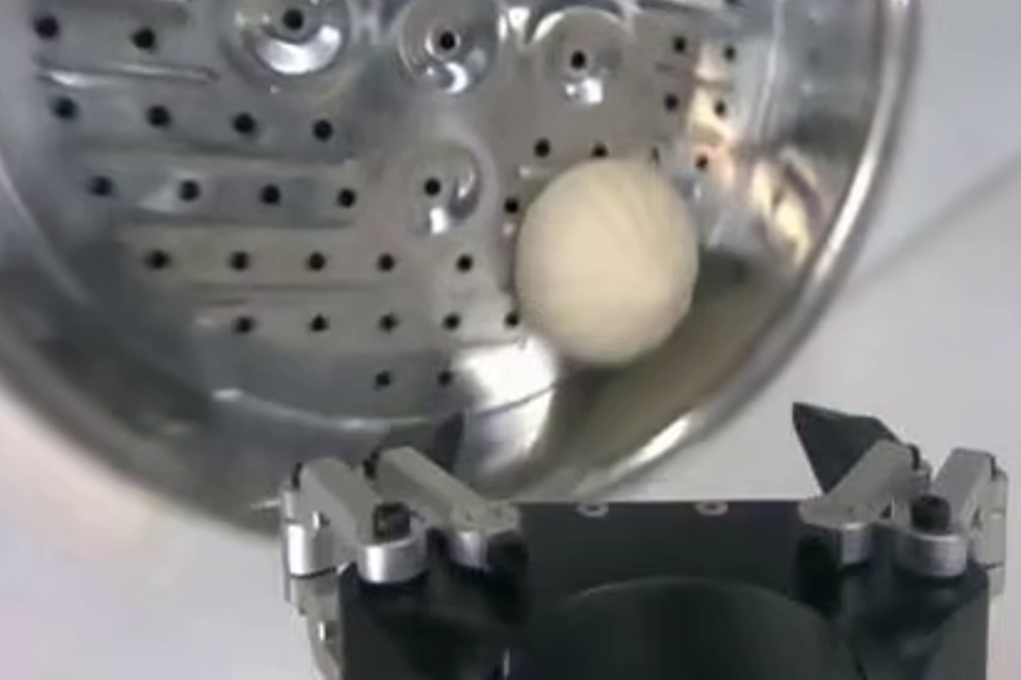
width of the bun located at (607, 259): 68 millimeters
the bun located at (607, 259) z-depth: 285 millimeters
